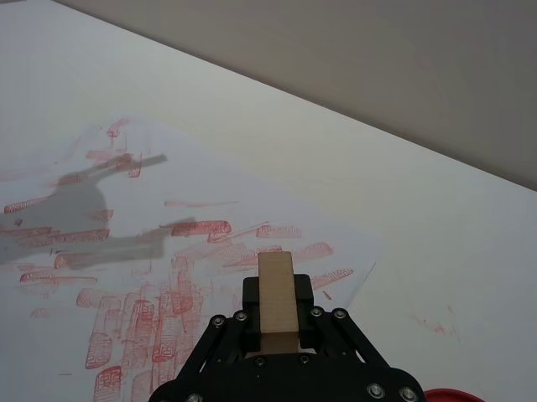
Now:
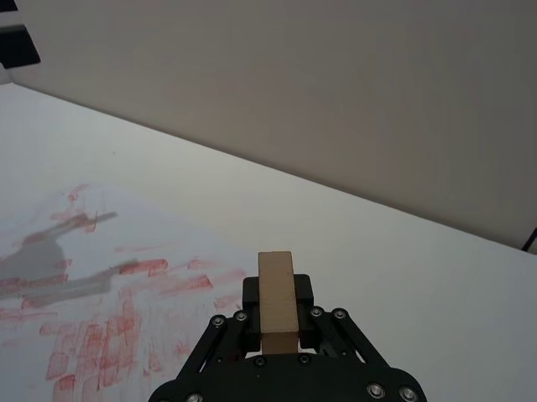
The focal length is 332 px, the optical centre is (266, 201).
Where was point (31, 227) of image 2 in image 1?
[65, 165]
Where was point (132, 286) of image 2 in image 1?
[189, 252]
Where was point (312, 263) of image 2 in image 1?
[415, 244]
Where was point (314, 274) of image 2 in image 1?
[419, 259]
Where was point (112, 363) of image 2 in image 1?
[167, 356]
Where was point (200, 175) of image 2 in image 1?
[264, 118]
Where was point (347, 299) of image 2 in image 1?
[467, 298]
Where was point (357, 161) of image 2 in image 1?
[473, 115]
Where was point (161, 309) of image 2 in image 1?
[226, 287]
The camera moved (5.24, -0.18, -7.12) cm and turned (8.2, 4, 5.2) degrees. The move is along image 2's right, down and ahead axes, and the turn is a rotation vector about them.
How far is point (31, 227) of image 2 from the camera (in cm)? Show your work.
Match in image 1: (65, 165)
Lens distortion: small
Without the rotation = (65, 165) rotated by (-8.2, -4, -5.2) degrees = (32, 232)
Disparity in y = 232 - 227 = 5 px, too small to triangulate
Estimated depth ~ 34.0 cm
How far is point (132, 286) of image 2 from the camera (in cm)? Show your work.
Match in image 1: (189, 252)
Lens distortion: small
Without the rotation = (189, 252) rotated by (-8.2, -4, -5.2) degrees = (168, 312)
Disparity in x = 168 - 132 = 36 px
Pixels from centre = 168 - 266 = -98 px
Depth = (focal length * move right - pixels from centre * move ahead) / disparity = (332 * 5.24 - (-98) * (-7.12)) / 36 = (1739.68 - 697.76) / 36 = 1041.92 / 36 = 28.9 cm
